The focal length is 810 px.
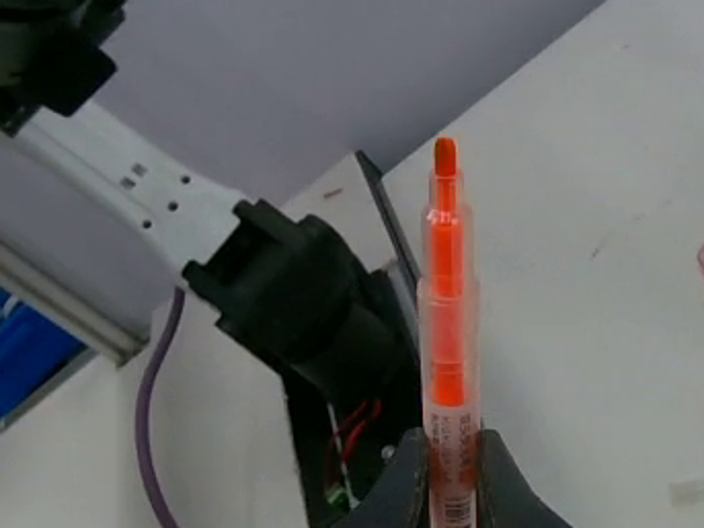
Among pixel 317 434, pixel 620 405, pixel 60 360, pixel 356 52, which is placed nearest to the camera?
pixel 620 405

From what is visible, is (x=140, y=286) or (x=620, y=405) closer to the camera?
(x=620, y=405)

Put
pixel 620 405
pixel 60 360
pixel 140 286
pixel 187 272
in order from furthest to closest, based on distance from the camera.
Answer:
pixel 60 360 > pixel 140 286 > pixel 187 272 > pixel 620 405

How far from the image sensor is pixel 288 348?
1.609 feet

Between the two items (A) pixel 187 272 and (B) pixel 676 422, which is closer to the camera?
(B) pixel 676 422

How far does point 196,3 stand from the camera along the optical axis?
70.1 cm

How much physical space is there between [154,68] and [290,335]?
1.122ft

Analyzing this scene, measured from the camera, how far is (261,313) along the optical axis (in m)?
0.471

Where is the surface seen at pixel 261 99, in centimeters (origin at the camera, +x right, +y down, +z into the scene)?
(-7.8, -14.5, 75.4)

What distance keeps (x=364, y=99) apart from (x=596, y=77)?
0.739 ft

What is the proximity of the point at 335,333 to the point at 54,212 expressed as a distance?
376 mm

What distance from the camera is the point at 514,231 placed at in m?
0.577

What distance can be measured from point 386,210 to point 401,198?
0.016 meters

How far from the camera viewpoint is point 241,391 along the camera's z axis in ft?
2.192

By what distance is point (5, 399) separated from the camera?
107.1 cm

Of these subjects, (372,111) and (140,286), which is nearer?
(372,111)

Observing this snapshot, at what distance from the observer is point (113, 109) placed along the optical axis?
28.94 inches

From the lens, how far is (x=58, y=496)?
2.481 ft

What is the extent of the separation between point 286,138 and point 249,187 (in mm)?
61

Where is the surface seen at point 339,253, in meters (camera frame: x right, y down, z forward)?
(-0.006, -0.006, 0.501)

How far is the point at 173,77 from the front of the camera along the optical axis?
0.732 m

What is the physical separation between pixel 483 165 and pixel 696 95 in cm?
17.8

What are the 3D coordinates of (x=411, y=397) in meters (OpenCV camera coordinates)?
(0.038, 0.086, 0.515)
